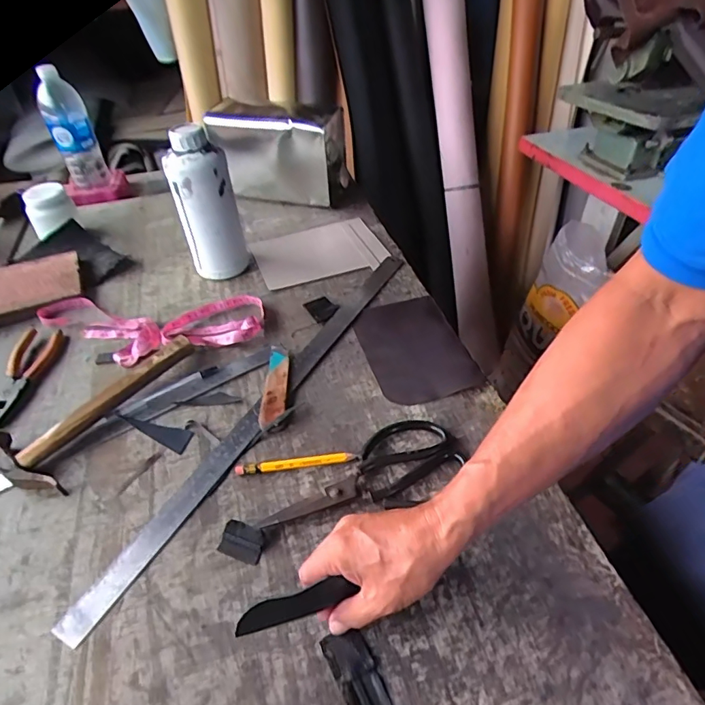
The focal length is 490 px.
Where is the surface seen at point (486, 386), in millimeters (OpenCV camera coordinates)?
(158, 40, 583)

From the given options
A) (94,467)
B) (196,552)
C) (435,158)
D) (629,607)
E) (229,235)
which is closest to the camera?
(629,607)

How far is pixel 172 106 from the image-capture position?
1826 mm

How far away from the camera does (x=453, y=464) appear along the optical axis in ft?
1.652

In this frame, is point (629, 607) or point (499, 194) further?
point (499, 194)

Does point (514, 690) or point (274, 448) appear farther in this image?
point (274, 448)

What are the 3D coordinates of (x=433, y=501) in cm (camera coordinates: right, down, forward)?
(6.1, 11.2, 37.2)

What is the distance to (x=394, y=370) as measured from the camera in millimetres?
609

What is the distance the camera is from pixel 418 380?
59.5cm

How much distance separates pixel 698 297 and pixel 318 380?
15.70 inches

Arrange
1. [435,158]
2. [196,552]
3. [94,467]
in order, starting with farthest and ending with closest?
[435,158] > [94,467] > [196,552]

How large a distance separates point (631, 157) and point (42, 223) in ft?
4.011

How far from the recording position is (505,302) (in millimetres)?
1996

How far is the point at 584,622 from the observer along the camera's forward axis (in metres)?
0.391

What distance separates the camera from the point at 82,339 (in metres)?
0.707

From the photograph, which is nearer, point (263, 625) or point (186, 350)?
point (263, 625)

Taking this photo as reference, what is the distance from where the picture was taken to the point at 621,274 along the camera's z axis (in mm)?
355

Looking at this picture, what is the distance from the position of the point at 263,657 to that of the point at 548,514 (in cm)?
27.6

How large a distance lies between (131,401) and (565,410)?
48.7 centimetres

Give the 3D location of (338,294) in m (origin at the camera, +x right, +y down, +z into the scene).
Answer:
(-0.021, -0.086, 0.741)

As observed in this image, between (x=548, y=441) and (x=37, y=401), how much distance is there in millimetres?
600

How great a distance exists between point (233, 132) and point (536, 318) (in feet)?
2.766

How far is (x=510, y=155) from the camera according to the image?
65.64 inches
